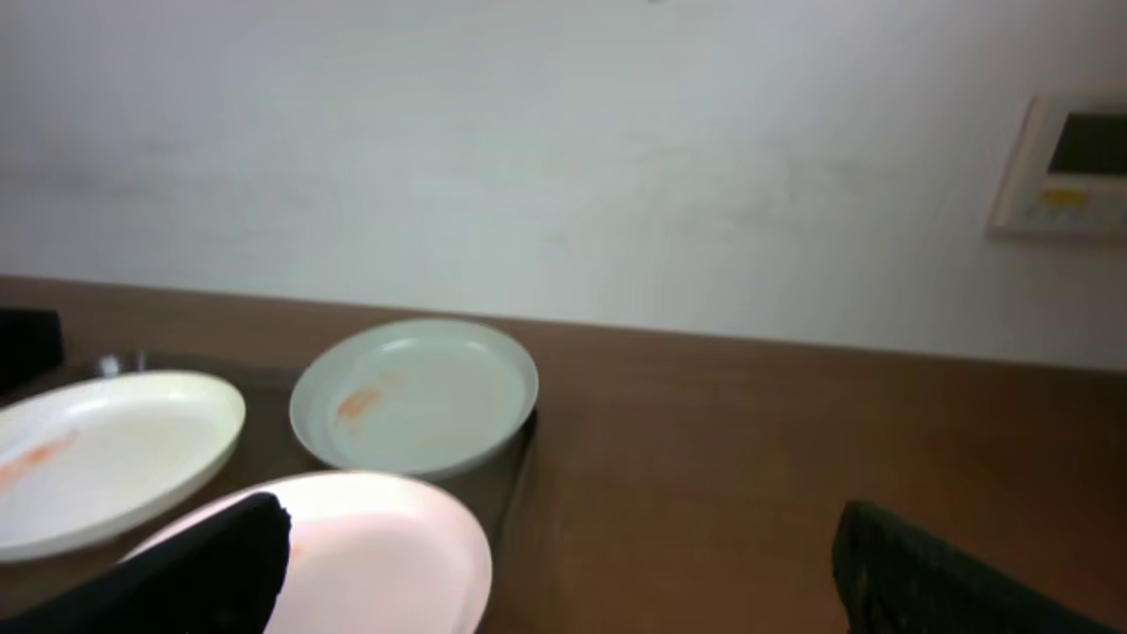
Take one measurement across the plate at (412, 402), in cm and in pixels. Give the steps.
Physical span ≈ 18.8 cm
Edge pixels: (301, 380), (529, 412)
Apparent span = √((529 − 301)² + (412 − 380)²) = 230 px
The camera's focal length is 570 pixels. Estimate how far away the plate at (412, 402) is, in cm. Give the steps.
Distance = focal length × physical span ÷ apparent span = 570 × 18.8 ÷ 230 = 46.6 cm
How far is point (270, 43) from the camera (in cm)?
57.7
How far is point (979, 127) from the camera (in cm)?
51.3
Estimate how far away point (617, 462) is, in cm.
42.2
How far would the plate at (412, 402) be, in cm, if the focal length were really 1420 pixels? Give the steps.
Distance = focal length × physical span ÷ apparent span = 1420 × 18.8 ÷ 230 = 116.1 cm
